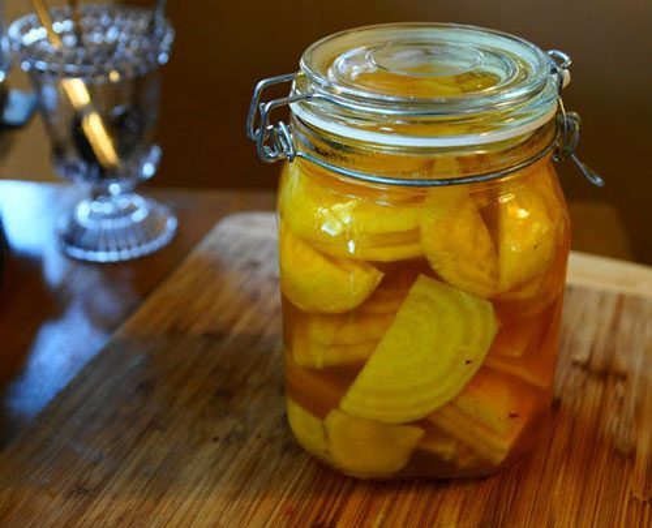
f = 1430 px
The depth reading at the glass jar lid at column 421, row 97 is 49 cm.
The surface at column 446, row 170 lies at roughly 49 cm from the camera.
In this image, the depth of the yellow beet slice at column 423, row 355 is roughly 51 cm.
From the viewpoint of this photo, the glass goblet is 72 cm away.
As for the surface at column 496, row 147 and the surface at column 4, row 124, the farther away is the surface at column 4, row 124.
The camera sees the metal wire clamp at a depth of 53 cm.
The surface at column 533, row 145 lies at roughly 51 cm from the camera.
